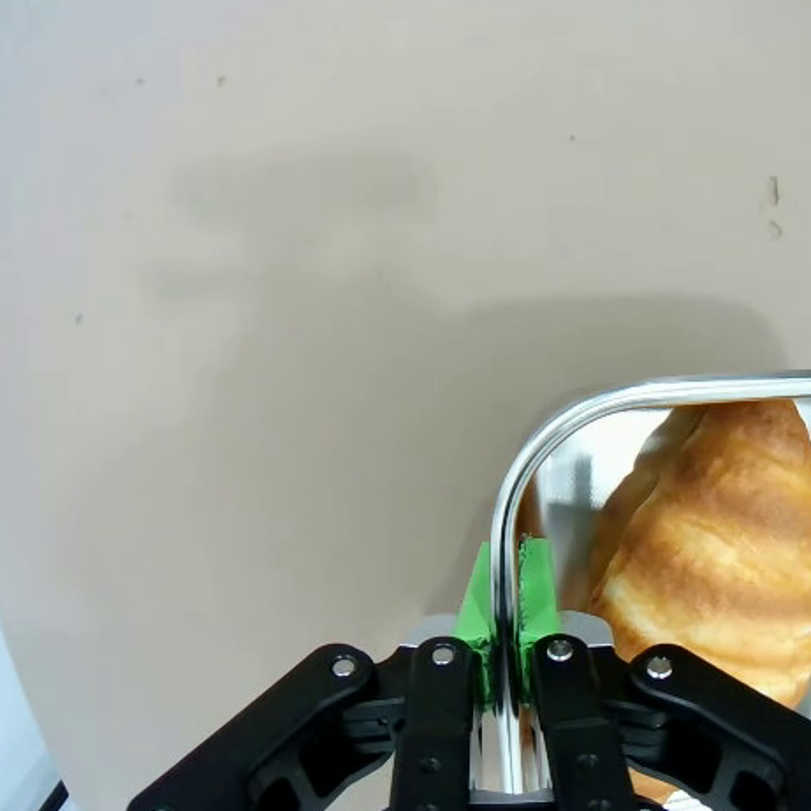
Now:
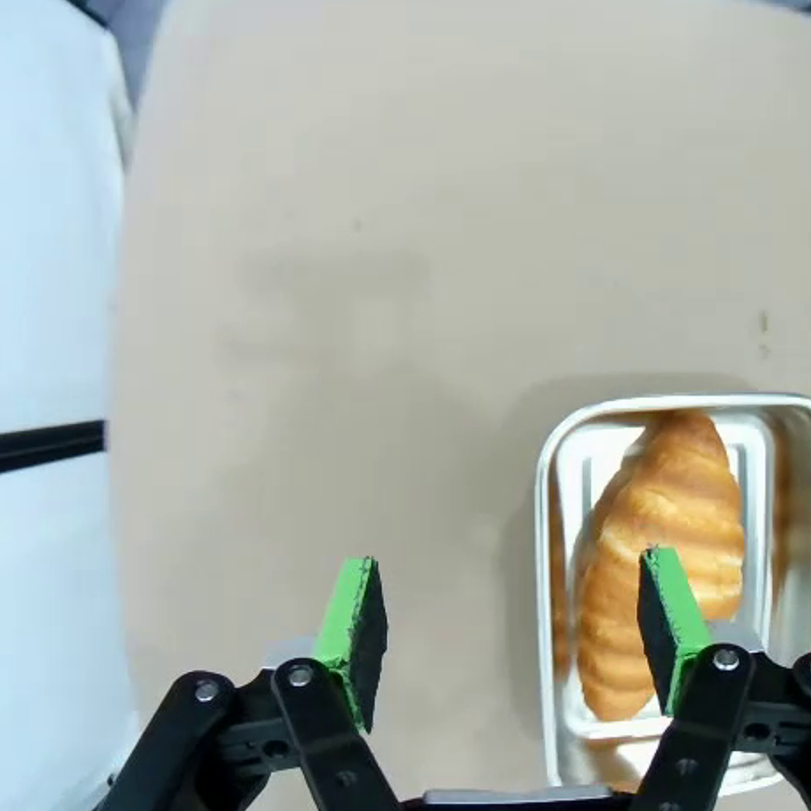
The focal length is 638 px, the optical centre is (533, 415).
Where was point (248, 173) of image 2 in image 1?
[90, 33]
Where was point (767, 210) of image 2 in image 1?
[775, 44]
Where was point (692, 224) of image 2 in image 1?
[675, 55]
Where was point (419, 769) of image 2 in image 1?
hidden
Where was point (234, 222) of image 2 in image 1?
[71, 95]
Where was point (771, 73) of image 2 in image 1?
out of view
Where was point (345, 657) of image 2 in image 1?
on the gripper
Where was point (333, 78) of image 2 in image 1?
out of view
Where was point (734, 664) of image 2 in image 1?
on the gripper
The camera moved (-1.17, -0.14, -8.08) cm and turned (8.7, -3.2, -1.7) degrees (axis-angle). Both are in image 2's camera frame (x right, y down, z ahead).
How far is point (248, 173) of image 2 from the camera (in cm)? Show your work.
In image 1: (90, 33)
Lens distortion: too large to triangulate
Depth ≈ 27.2 cm
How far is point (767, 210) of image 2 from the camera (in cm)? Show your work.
In image 1: (775, 44)
Lens distortion: too large to triangulate
Depth ≈ 28.8 cm
